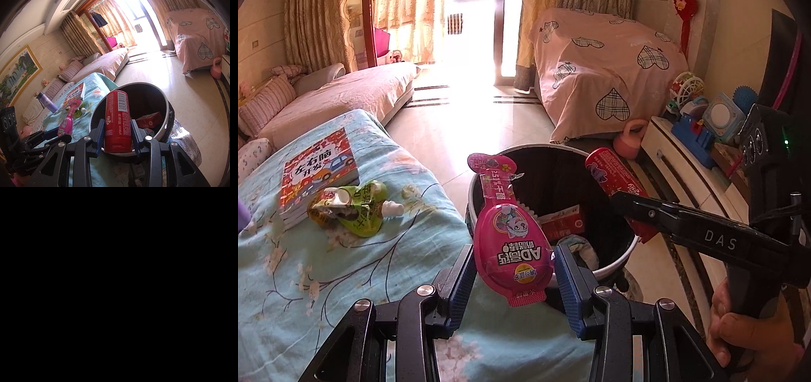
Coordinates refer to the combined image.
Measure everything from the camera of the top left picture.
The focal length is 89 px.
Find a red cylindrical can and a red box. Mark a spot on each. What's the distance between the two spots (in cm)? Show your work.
Red cylindrical can: pixel (118, 122), depth ≈ 10.3 cm
Red box: pixel (149, 120), depth ≈ 22.7 cm
Offset across the image ≈ 9.4 cm
Depth offset = 22.7 − 10.3 = 12.4 cm
Straight-line distance = √(offset across the image² + depth offset²) = √(9.4² + 12.4²) = 15.6 cm
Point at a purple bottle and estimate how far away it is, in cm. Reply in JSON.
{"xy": [47, 102], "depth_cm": 49.6}
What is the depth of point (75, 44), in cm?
225.7
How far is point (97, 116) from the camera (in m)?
0.25
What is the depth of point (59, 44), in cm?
207.5
